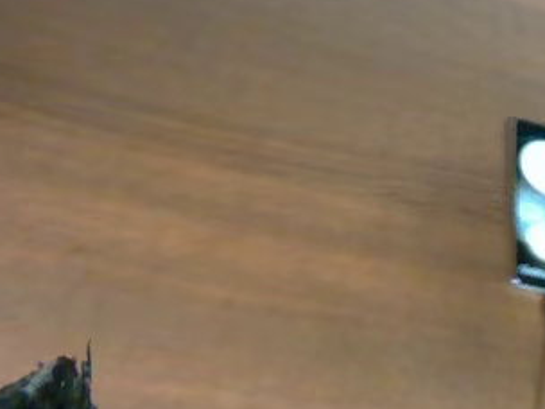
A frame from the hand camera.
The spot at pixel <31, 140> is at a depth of 45.3 cm.
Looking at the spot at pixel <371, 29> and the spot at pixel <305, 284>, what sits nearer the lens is the spot at pixel <305, 284>.
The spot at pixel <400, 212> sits 46.0 cm from the camera.
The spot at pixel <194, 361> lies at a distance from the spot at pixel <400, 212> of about 19.1 cm.
